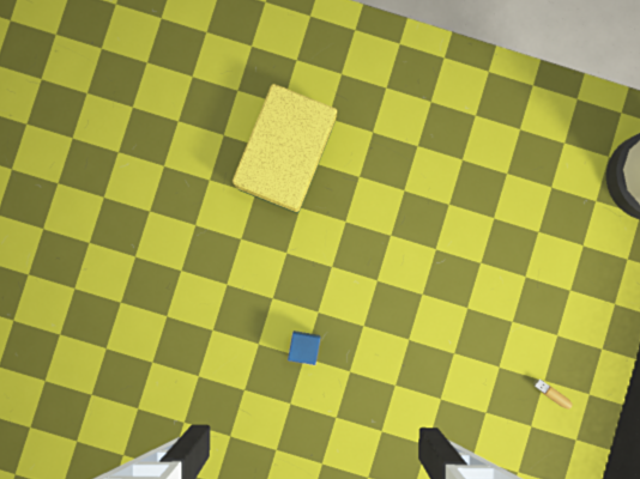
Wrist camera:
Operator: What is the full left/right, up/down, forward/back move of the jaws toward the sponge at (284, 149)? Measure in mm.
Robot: left by 31 mm, up by 182 mm, forward by 282 mm
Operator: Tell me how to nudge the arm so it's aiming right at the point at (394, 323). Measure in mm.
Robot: right by 78 mm, up by 15 mm
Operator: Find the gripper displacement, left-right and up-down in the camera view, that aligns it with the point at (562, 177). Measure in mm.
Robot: right by 249 mm, up by 162 mm
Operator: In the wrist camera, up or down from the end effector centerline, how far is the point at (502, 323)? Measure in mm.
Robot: up by 14 mm
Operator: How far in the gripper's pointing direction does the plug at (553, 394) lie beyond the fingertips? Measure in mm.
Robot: roughly 297 mm
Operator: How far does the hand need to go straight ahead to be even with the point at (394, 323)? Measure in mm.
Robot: roughly 308 mm
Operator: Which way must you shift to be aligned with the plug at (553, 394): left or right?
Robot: right
